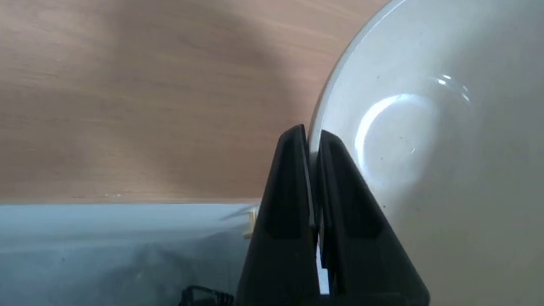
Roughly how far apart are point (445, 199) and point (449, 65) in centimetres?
6.7

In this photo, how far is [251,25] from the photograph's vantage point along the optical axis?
0.263 metres

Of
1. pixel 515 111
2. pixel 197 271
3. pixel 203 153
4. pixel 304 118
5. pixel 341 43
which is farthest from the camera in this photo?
pixel 197 271

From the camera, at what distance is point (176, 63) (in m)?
0.219

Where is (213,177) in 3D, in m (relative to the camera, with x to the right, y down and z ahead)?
(-0.036, 0.015, 0.204)

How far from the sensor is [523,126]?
0.493 ft

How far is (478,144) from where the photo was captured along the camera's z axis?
0.161 metres

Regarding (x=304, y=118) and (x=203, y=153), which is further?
(x=304, y=118)

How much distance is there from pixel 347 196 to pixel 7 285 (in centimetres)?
94.8

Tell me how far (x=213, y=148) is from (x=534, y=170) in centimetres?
17.4

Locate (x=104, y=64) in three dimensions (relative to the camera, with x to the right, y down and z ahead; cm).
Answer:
(-9.9, -5.3, 19.7)

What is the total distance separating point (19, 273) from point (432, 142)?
3.068 feet

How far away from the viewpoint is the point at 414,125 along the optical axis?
16.2cm

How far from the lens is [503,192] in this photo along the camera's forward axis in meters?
0.156

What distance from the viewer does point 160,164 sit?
0.629ft

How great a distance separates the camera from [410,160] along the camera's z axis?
16.5 cm

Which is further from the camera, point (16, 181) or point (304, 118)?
point (304, 118)
